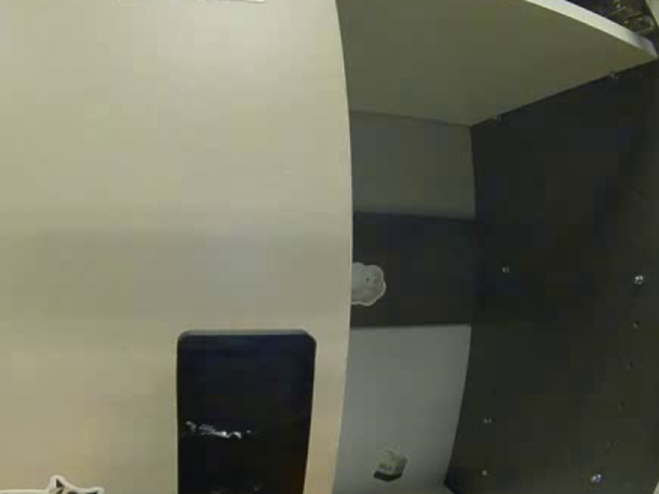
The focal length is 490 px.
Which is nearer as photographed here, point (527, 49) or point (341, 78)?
point (341, 78)

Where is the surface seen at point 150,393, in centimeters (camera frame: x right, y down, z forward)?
(-4.8, 4.6, 12.0)

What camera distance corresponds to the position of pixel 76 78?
11.6cm

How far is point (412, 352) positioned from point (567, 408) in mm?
184

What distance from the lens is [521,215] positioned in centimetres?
42.0

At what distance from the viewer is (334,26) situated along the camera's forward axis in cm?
13.7

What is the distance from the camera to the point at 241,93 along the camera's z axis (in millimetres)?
129

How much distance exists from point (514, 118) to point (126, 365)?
0.419 meters

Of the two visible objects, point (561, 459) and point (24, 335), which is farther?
point (561, 459)

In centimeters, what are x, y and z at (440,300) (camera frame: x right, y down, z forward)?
(11.6, 5.9, 48.8)

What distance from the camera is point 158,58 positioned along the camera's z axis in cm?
12.3

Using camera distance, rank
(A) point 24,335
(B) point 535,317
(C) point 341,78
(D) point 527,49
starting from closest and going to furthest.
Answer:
(A) point 24,335 → (C) point 341,78 → (D) point 527,49 → (B) point 535,317

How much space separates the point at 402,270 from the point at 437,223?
65 mm

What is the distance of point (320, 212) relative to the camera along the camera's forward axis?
0.436ft

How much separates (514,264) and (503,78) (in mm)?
186

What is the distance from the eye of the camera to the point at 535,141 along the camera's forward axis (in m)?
0.395

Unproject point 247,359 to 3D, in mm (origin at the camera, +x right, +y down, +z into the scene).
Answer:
(-16, 26, 95)

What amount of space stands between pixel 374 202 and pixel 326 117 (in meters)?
0.336

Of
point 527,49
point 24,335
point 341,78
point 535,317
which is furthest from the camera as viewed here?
point 535,317

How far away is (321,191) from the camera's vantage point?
0.437ft

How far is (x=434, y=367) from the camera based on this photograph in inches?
19.22

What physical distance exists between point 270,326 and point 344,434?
1.279ft

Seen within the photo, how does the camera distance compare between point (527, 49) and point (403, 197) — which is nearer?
point (527, 49)
